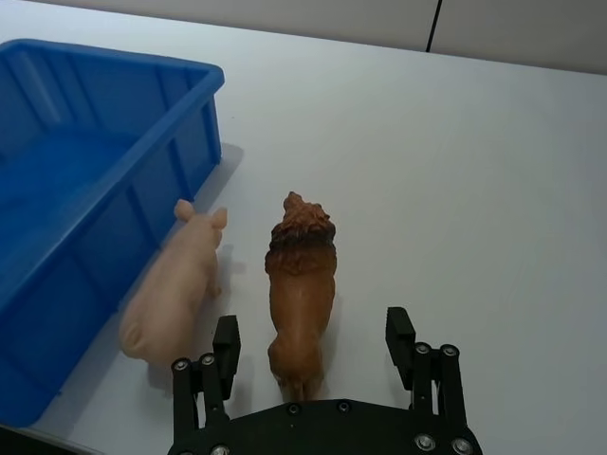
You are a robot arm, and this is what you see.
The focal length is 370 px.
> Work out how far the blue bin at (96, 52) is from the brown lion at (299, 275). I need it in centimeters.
roughly 24.3 centimeters
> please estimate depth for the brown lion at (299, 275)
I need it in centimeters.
roughly 16.5 centimeters
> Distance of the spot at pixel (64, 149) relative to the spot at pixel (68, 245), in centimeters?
roughly 19.5 centimeters
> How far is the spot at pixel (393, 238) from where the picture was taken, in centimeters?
roughly 25.8 centimeters
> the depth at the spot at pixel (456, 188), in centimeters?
roughly 29.8 centimeters
